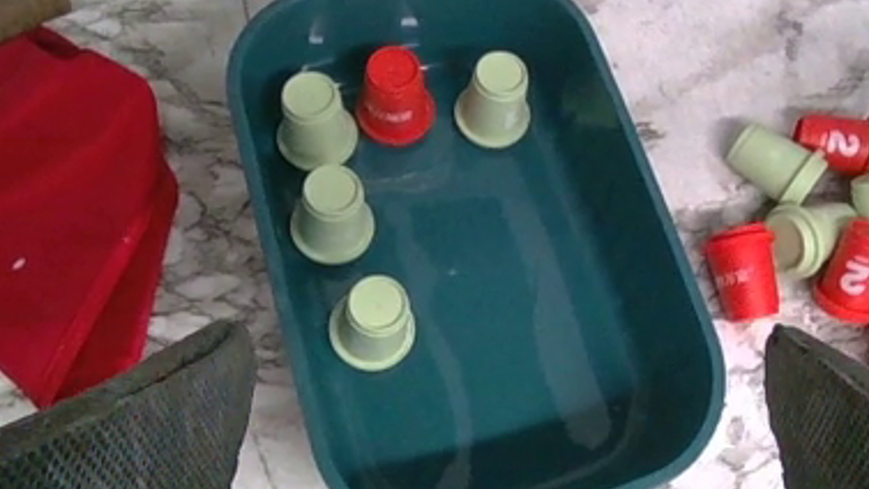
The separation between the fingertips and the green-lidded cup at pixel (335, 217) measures 239 mm.
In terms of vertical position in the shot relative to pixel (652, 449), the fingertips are further up.
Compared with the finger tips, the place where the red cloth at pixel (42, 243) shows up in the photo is higher.
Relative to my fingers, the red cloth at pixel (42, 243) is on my left.
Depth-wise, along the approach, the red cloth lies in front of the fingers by 160 mm.
